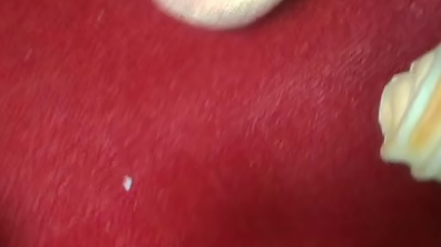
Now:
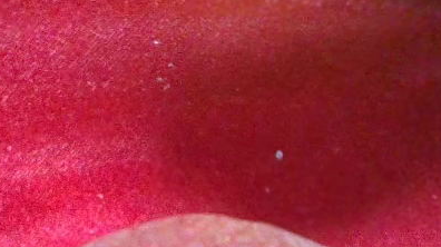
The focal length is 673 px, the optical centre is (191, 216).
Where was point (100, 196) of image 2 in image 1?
out of view
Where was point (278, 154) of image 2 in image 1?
out of view
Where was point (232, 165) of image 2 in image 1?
out of view
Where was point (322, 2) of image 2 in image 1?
out of view
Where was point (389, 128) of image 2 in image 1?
out of view
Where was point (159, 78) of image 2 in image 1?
out of view
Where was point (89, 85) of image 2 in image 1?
out of view
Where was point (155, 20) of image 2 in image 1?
out of view
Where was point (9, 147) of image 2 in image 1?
out of view
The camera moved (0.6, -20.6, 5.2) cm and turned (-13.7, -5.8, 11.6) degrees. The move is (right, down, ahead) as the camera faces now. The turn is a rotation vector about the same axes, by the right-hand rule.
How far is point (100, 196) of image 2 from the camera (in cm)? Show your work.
In image 1: out of view, so can't triangulate
Depth by eye ≈ 19.5 cm
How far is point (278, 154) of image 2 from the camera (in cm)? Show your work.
In image 1: out of view, so can't triangulate
Depth by eye ≈ 19.4 cm
